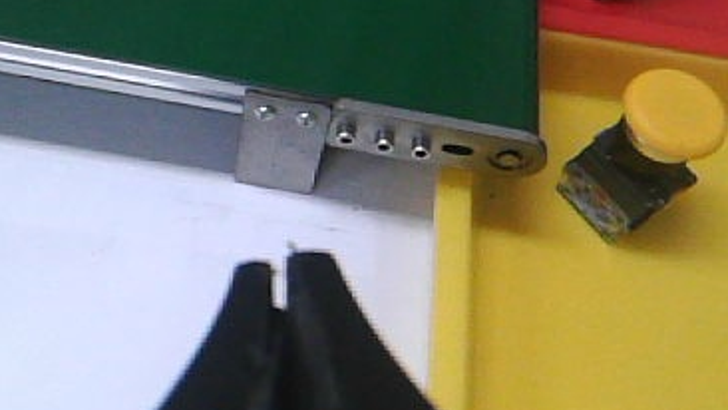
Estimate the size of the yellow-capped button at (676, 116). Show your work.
Physical size ≈ 3.6 cm
Edge pixels: (625, 116), (725, 116)
Size in pixels = 725 - 625 = 100 px
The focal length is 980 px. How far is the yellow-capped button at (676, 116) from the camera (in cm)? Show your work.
Distance = focal length × physical size / size in pixels = 980 × 3.6 / 100 = 35.3 cm
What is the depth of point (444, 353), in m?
0.353
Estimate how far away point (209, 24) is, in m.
0.374
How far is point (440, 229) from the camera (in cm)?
37.9
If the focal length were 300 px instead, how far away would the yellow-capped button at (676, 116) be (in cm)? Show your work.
Distance = focal length × physical size / size in pixels = 300 × 3.6 / 100 = 10.8 cm
